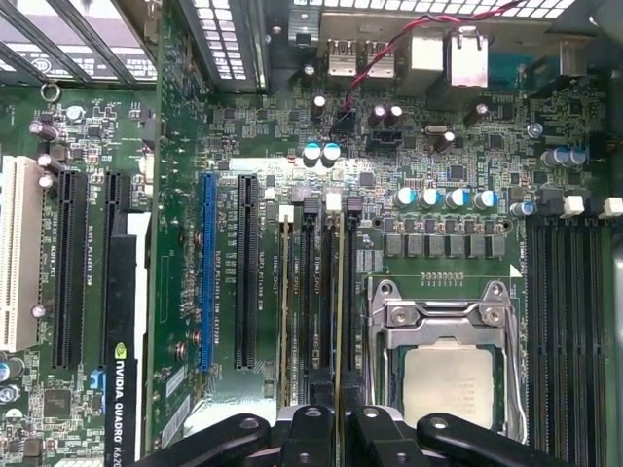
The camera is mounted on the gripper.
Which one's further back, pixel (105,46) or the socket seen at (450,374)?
socket seen at (450,374)
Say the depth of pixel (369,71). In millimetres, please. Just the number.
165
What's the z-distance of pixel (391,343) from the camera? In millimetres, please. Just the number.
181
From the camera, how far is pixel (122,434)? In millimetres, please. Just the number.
113
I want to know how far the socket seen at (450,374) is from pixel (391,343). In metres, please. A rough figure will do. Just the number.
0.03
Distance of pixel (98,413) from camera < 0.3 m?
Yes
